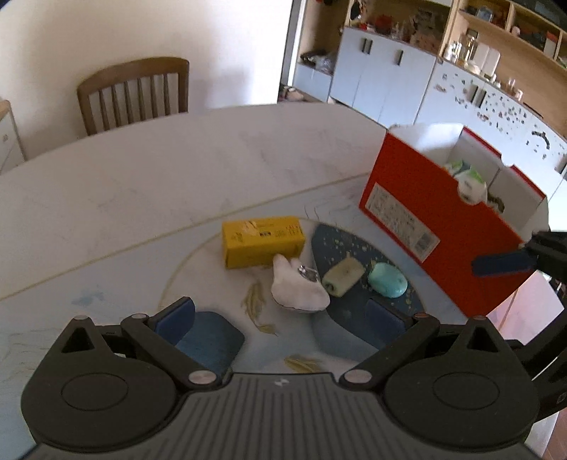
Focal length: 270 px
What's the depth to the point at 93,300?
19.1 cm.

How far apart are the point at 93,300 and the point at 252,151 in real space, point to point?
29.4 cm.

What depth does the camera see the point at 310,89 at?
262.7 cm.

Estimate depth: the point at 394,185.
26.7 cm.

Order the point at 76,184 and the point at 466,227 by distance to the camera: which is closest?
The point at 466,227.

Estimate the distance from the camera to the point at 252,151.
38.2 cm.

